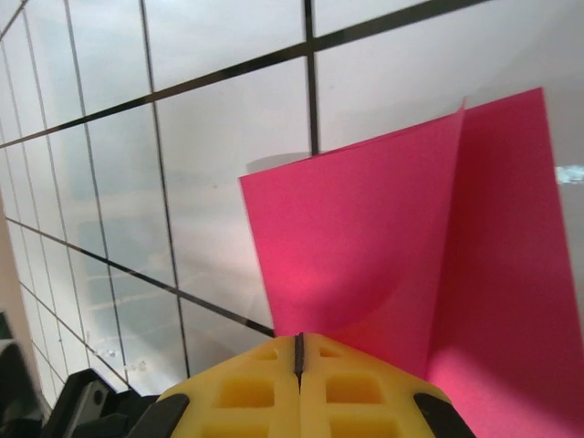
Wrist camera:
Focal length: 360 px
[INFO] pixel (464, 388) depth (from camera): 0.091 m
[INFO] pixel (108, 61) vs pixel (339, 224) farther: pixel (108, 61)
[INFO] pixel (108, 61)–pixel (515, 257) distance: 0.219 m
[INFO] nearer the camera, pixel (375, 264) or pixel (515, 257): pixel (515, 257)
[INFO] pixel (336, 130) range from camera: 0.105 m
